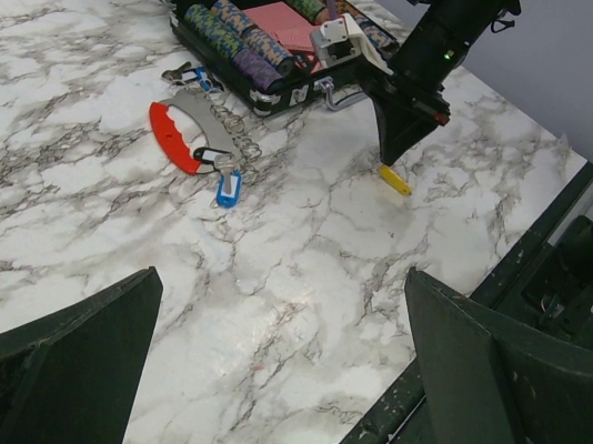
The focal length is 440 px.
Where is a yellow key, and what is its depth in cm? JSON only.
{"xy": [388, 173], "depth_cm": 54.8}
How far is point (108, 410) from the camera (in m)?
0.110
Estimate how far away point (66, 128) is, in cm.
47.1
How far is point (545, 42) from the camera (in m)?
0.705
